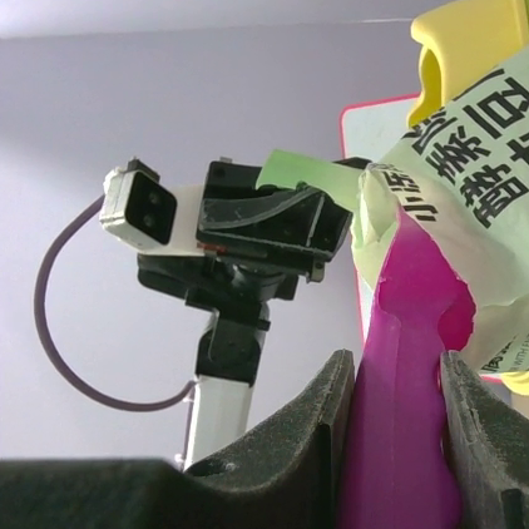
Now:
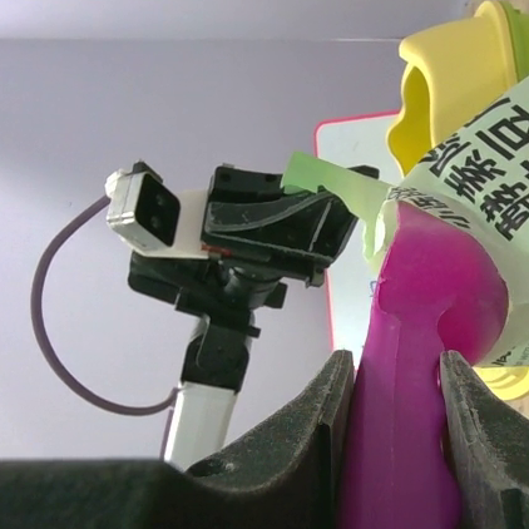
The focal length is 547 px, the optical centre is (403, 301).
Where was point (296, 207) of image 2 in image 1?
[288, 202]
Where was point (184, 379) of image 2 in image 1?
[199, 372]
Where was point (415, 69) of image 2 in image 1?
[428, 50]
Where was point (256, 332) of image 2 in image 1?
[266, 326]
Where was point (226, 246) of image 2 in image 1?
[221, 243]
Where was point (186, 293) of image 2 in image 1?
[194, 288]
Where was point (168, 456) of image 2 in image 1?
[190, 450]
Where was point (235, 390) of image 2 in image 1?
[249, 383]
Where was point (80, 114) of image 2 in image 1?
[113, 107]
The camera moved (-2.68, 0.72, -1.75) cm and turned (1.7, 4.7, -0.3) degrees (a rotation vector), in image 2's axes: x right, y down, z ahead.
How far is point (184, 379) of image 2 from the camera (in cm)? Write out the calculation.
In image 1: (199, 372)
Lens distortion: small
Corrected for the turn = (199, 372) rotated by (-1.7, -4.7, 0.3) degrees = (145, 390)
Disparity in x = 145 - 184 = -39 px
Pixels from centre = 145 - 403 = -258 px
Depth = (focal length * move right - pixels from centre * move ahead) / disparity = (547 * (-2.68) - (-258) * (-1.75)) / (-39) = (-1465.96 - 451.5) / (-39) = -1917.46 / (-39) = 49.2 cm
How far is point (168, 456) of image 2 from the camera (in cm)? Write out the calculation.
In image 1: (190, 450)
Lens distortion: small
Corrected for the turn = (190, 450) rotated by (-1.7, -4.7, 0.3) degrees = (133, 472)
Disparity in x = 133 - 168 = -35 px
Pixels from centre = 133 - 403 = -270 px
Depth = (focal length * move right - pixels from centre * move ahead) / disparity = (547 * (-2.68) - (-270) * (-1.75)) / (-35) = (-1465.96 - 472.5) / (-35) = -1938.46 / (-35) = 55.4 cm
